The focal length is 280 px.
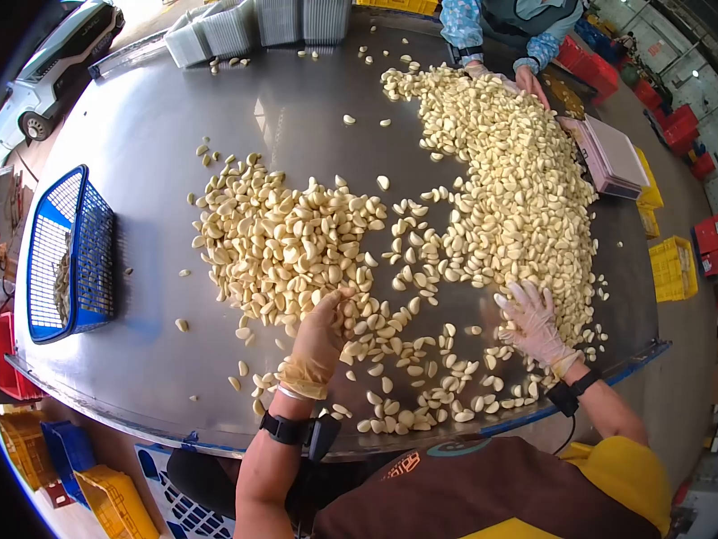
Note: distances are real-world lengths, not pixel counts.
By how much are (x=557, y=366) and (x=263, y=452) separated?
48.8cm

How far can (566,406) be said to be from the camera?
1.125ft

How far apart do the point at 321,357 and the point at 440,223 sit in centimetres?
35.4

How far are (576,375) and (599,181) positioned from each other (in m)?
0.625

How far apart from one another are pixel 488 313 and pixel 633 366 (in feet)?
1.704

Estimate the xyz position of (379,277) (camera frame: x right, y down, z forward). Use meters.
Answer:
(0.037, 0.015, 0.491)

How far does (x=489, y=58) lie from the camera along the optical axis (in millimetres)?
1107

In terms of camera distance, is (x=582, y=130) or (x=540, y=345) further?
(x=582, y=130)

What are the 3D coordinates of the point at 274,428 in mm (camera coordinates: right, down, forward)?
(-114, 203, 302)

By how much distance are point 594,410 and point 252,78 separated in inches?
45.88

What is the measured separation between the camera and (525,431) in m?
1.175

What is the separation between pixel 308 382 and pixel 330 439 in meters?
0.094

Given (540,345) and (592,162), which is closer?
(540,345)

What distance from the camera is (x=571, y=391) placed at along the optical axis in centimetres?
33.8

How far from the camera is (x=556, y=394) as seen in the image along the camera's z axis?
1.209 ft

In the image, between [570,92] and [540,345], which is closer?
[540,345]

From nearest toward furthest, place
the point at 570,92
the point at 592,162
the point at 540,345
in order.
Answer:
the point at 540,345 → the point at 592,162 → the point at 570,92

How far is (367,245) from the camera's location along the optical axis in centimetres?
49.4

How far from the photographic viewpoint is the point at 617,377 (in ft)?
1.424

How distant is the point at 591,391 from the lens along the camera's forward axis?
0.987 ft

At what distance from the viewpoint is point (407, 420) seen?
41.6cm

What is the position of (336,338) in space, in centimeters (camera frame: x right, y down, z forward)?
(-3.3, 9.8, 38.5)

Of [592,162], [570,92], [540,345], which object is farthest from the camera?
[570,92]
